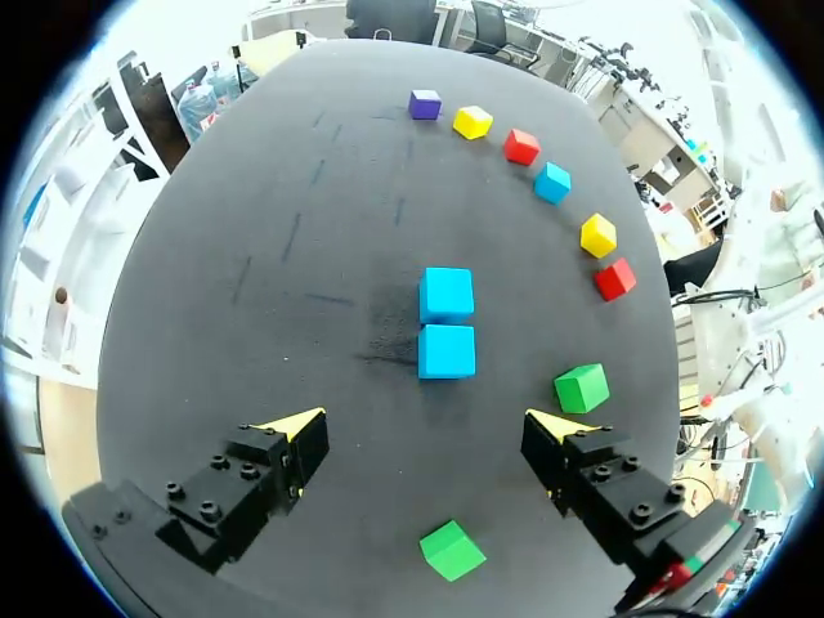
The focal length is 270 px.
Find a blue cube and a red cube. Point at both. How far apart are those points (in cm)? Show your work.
Blue cube: at (444, 346), depth ≈ 16.1 cm
Red cube: at (522, 147), depth ≈ 24.6 cm
Offset in the image plane ≈ 22.7 cm
Depth offset = 24.6 - 16.1 = 8.5 cm
Straight-line distance = sqrt(offset in the image plane^2 + depth offset^2) = sqrt(22.7^2 + 8.5^2) = 24.2 cm
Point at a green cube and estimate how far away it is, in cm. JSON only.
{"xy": [582, 386], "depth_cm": 16.9}
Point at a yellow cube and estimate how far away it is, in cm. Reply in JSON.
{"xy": [473, 122], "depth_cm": 24.5}
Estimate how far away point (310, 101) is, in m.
0.255
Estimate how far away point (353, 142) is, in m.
0.237
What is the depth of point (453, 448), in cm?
17.0
